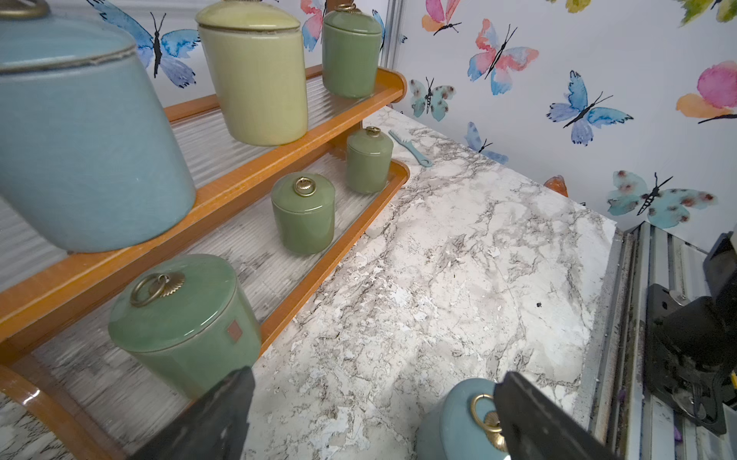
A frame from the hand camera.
[request] Tell me whether the point at (606, 421) is closer to the camera than the point at (430, 118). Answer yes or no.
[reply] yes
[request] Find the distance between the point at (131, 28) and the camera. Reply in plain English.
[reply] I'd estimate 366 millimetres.
[request] distance from camera to the point at (422, 390)? Reply in plain English.
[reply] Approximately 267 millimetres.
[request] What's the distance to the point at (508, 257) from the camera position? Reply in plain English.
[reply] Close to 418 millimetres.
[request] Of the point at (337, 219) and the point at (608, 57), which one is farther from the camera? Reply in plain English.
[reply] Looks like the point at (608, 57).
